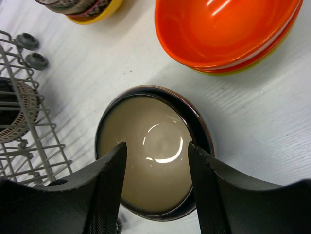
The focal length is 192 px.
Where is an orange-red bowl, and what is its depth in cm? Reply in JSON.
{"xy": [223, 29], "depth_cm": 17.1}
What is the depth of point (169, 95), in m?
0.18
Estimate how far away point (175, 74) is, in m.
0.25
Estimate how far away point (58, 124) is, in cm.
36.3
